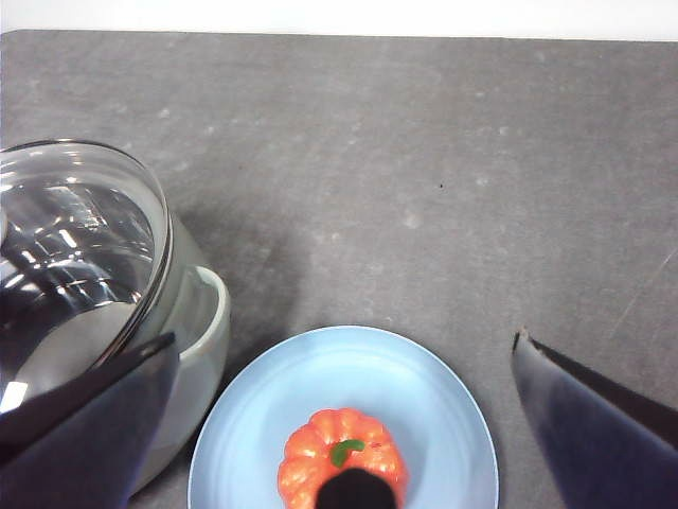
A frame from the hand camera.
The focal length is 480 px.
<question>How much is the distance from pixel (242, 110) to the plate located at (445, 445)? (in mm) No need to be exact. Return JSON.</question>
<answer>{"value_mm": 451}</answer>
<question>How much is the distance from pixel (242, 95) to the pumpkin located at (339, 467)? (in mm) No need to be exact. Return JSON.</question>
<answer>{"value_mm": 484}</answer>
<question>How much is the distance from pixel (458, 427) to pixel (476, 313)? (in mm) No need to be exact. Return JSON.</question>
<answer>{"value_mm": 98}</answer>
